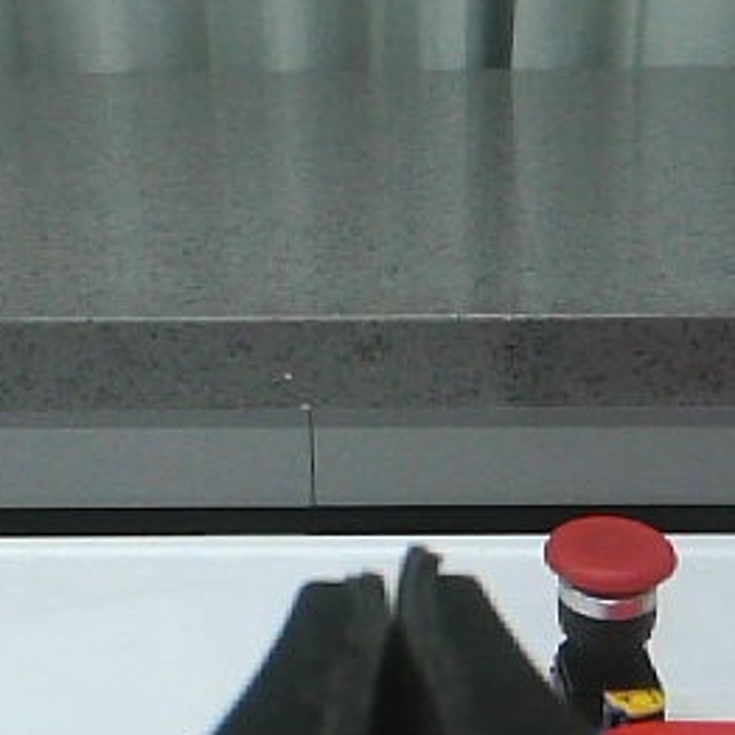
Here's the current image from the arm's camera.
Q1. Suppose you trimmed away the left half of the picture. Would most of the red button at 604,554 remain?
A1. yes

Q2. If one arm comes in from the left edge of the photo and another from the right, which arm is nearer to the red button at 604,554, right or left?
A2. right

